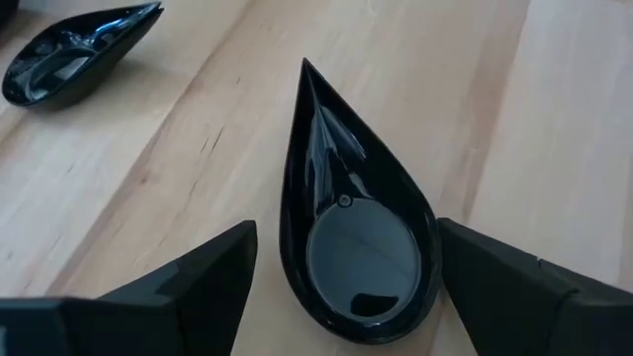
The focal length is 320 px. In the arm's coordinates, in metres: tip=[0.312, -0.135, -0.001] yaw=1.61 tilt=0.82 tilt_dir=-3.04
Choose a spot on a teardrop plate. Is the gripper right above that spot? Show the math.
Teardrop plate: pixel (352, 222)
Where the gripper would land: (348, 238)
Offset right in the image ≈ 0.002 m
Offset up in the image ≈ 0.006 m
Image right, in the arm's axes = (cos(yaw), sin(yaw)) = (cos(1.61), sin(1.61)) = (-0.039, 0.999)
Image up, in the arm's axes = (-sin(yaw), cos(yaw)) = (-0.999, -0.039)
Move = offset right × image right + offset up × image up = 0.002 × (-0.039, 0.999) + 0.006 × (-0.999, -0.039) = (-0.006, 0.002) m
New position = tip + move = (0.312, -0.135) + (-0.006, 0.002) = (0.306, -0.133) m
Distance to move = √((-0.006)² + 0.002²) = 0.006 m
Lined up (within 0.02 m)? 0.006 < 0.02, so yes
